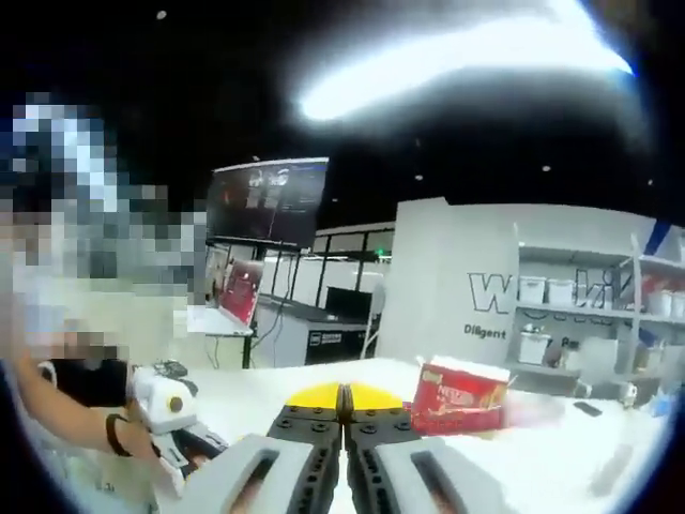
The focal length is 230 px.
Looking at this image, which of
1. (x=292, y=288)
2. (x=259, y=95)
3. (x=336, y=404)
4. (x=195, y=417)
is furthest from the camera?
(x=292, y=288)

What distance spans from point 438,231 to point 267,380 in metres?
2.671

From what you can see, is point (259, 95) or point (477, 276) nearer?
point (259, 95)

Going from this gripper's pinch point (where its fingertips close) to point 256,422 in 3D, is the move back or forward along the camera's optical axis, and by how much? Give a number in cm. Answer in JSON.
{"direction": "forward", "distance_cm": 26.1}

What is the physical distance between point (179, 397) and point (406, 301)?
277.0cm

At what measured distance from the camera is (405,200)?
3079mm

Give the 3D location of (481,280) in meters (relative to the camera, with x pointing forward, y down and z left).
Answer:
(2.377, 0.028, -1.645)

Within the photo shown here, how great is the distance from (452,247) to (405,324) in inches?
46.15

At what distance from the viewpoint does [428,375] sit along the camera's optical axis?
533 millimetres

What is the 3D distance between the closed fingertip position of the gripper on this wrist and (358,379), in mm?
761

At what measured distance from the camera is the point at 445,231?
8.712ft

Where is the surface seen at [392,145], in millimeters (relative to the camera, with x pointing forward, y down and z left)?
(2014, -1372, -492)

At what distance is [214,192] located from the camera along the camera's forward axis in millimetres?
814

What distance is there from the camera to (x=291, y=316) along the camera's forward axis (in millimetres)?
2501

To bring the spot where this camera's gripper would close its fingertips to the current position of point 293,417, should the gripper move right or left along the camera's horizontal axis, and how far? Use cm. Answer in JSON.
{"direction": "left", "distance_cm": 3.1}

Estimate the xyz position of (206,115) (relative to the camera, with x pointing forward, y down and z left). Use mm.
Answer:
(1645, -1791, 1526)

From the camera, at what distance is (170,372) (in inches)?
16.73

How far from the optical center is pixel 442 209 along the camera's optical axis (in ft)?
8.839

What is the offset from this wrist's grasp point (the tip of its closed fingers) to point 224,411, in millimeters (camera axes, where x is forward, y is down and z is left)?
(259, 244, 280)

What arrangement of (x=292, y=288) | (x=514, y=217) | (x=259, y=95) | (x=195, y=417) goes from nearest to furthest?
(x=195, y=417) < (x=259, y=95) < (x=514, y=217) < (x=292, y=288)

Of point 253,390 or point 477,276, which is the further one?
point 477,276

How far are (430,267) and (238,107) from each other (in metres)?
2.870

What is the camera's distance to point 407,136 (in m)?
1.840

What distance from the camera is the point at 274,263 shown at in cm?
593.5

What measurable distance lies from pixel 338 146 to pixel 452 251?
189.5 centimetres

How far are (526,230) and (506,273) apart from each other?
2.003 ft
